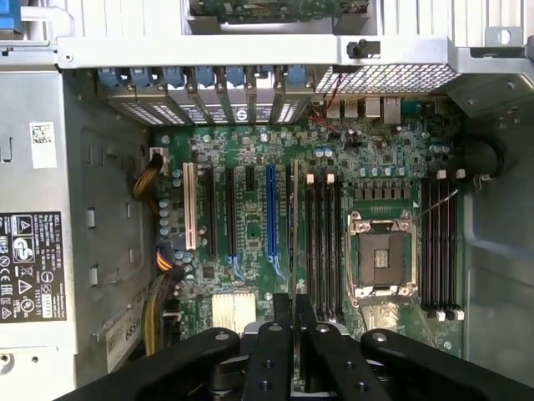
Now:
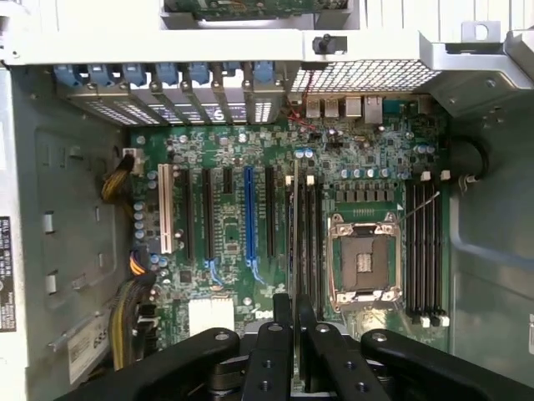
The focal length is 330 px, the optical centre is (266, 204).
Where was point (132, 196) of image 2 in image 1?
[156, 194]
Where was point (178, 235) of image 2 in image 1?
[202, 231]
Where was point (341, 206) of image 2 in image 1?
[359, 204]
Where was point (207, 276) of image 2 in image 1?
[229, 272]
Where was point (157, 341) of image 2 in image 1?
[180, 335]
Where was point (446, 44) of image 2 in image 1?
[471, 48]
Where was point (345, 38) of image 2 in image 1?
[378, 42]
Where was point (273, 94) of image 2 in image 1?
[302, 96]
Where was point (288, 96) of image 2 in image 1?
[311, 97]
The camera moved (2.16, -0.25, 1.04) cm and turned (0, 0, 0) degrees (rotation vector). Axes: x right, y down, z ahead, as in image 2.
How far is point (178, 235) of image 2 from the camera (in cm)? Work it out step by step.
In image 1: (202, 231)
Lens distortion: small
Corrected for the turn = (202, 231) rotated by (0, 0, 0) degrees = (202, 231)
Parallax in x = 202 − 178 = 24 px
Pixels from centre = 202 − 266 = -64 px
Depth = (focal length × move right − pixels from centre × move ahead) ÷ parallax = (330 × 2.16 − (-64) × 1.04) ÷ 24 = (712.8 − (-66.56)) ÷ 24 = 779.36 ÷ 24 = 32.5 cm
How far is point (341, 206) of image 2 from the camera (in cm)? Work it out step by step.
In image 1: (359, 204)
Lens distortion: small
Corrected for the turn = (359, 204) rotated by (0, 0, 0) degrees = (359, 204)
Parallax in x = 359 − 341 = 18 px
Pixels from centre = 359 − 266 = 93 px
Depth = (focal length × move right − pixels from centre × move ahead) ÷ parallax = (330 × 2.16 − 93 × 1.04) ÷ 18 = (712.8 − 96.72) ÷ 18 = 616.08 ÷ 18 = 34.2 cm
